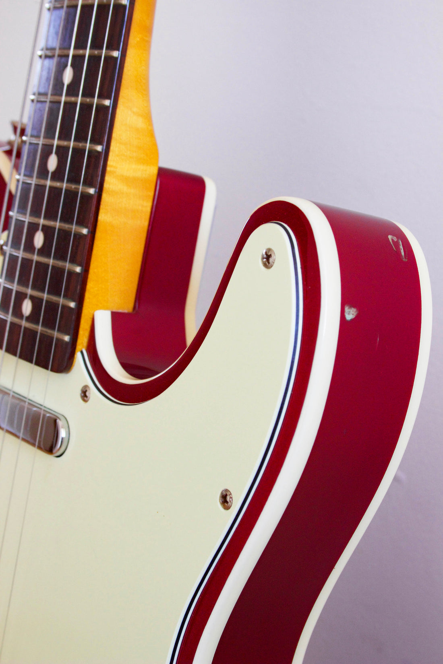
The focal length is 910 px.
Q: Tell me the distance from the viewpoint to the fret wire @ (x=77, y=52). Say it as you would aloud.
A: eighteen inches
